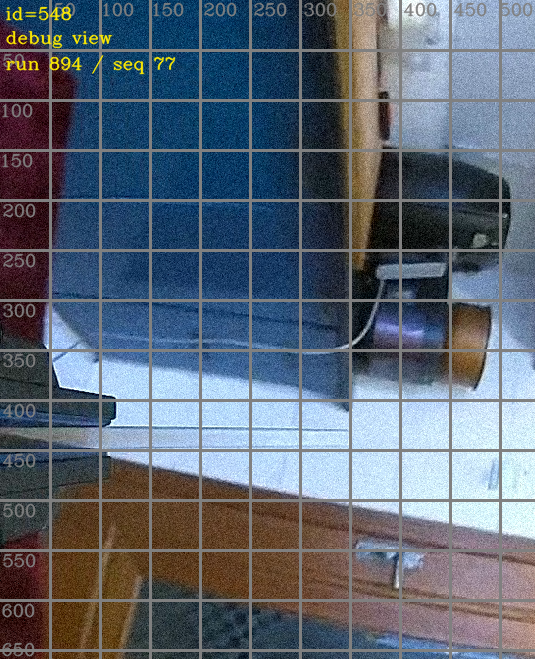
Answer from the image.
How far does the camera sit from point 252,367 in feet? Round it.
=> About 5 ft.
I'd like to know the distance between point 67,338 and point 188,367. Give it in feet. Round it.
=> About 1 ft.
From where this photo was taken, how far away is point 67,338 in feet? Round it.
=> About 5 ft.
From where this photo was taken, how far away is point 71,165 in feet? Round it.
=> About 3 ft.
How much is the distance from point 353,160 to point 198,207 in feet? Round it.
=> About 1 ft.
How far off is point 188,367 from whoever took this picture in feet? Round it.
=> About 5 ft.
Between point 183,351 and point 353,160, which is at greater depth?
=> Point 183,351.
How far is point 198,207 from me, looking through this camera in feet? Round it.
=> About 3 ft.
